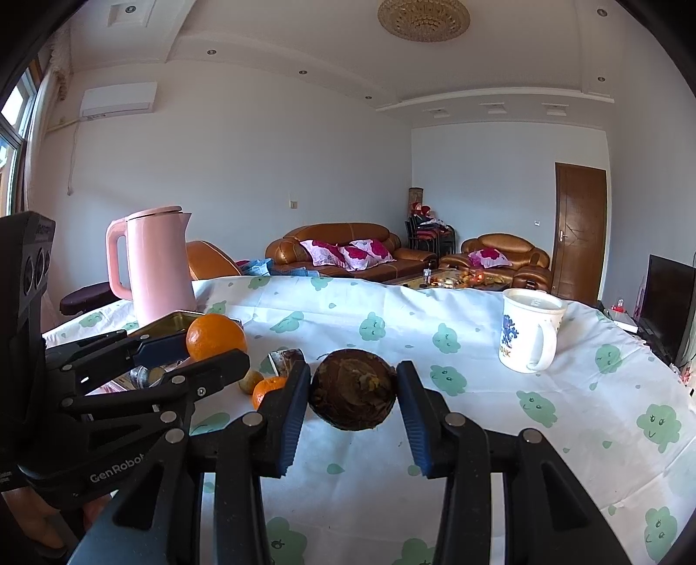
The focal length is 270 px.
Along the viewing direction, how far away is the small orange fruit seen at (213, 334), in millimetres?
About 140 millimetres.
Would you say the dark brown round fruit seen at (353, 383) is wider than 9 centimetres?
No.
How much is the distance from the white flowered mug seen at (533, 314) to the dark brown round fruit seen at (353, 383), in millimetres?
About 277 millimetres.
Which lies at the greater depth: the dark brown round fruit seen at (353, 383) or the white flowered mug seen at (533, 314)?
The white flowered mug.
